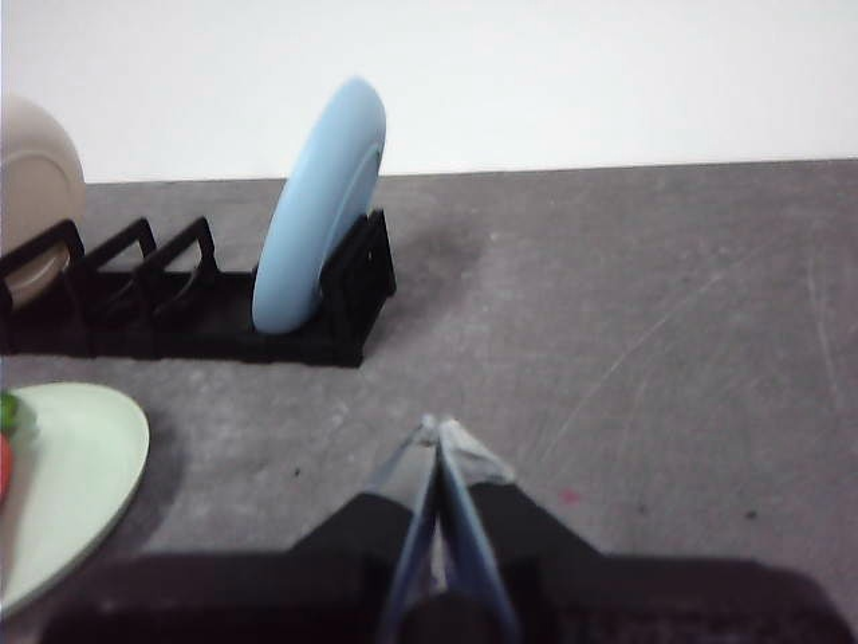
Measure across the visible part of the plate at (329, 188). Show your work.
Real size ≈ 17.7 cm
Edges: (259, 330), (377, 94)
Size in pixels = √((377 − 259)² + (330 − 94)²) = 264 px
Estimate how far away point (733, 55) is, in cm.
66.9
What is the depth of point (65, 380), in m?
0.47
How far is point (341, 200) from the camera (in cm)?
38.1
